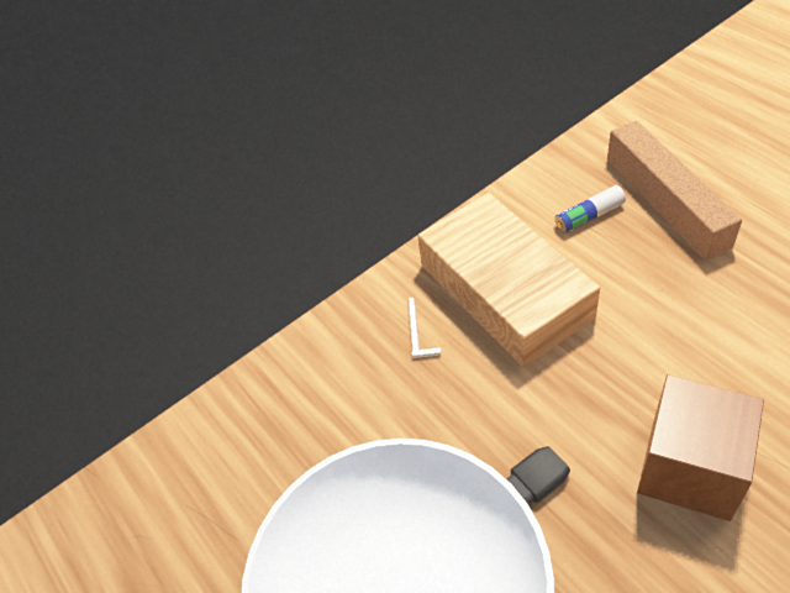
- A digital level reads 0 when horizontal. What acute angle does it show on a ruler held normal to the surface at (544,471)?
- Approximately 90°.
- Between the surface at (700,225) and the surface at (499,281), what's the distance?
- Approximately 14 cm.
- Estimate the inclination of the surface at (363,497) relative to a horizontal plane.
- Approximately 43°.
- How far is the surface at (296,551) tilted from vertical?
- Approximately 43°.
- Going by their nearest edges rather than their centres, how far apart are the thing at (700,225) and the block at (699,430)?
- Approximately 13 cm.
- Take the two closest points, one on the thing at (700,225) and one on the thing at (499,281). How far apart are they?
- Approximately 9 cm.
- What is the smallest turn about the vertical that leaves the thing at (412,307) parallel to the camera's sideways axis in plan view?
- Approximately 87°.
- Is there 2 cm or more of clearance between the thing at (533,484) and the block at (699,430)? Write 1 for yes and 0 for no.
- 1
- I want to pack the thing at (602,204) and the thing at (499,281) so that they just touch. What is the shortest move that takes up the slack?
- Approximately 3 cm.
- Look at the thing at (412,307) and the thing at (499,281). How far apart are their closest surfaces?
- Approximately 2 cm.
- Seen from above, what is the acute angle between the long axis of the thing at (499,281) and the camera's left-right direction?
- Approximately 55°.
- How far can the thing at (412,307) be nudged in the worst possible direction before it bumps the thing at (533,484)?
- Approximately 9 cm.
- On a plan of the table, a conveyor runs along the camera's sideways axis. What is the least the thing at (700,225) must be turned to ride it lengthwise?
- Approximately 66°.
